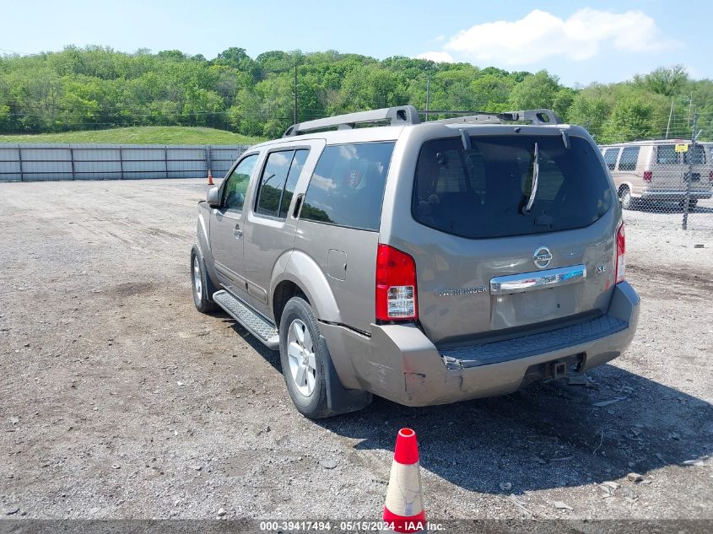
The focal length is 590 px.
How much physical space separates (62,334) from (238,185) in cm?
253

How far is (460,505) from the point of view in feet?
10.2

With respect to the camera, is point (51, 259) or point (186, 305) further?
point (51, 259)

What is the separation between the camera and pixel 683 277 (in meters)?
8.67

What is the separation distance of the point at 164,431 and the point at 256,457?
0.80 m

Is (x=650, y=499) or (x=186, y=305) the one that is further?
(x=186, y=305)

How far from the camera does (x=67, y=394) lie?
468 centimetres

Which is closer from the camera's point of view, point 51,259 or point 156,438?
point 156,438

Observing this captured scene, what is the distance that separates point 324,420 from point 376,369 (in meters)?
0.96

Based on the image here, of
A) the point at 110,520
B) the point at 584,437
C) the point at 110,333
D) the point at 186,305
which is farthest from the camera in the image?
the point at 186,305

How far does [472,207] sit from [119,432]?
281 cm

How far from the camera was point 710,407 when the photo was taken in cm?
425

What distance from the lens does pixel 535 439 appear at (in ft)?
12.5

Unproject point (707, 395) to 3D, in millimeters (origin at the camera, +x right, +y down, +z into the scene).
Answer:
(2675, 977, 4465)

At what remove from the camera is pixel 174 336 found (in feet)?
20.3

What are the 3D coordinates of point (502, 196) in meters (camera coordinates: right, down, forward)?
(0.87, -0.42, 3.51)

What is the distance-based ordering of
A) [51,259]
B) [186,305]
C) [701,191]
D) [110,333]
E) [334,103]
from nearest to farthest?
[110,333]
[186,305]
[51,259]
[701,191]
[334,103]

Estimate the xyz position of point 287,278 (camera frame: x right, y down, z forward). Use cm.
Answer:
(-50, 8, 420)

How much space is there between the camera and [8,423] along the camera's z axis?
13.6ft

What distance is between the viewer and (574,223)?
374 centimetres

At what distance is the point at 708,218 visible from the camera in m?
15.3

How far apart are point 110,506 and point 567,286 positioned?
294 centimetres

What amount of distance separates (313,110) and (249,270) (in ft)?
227
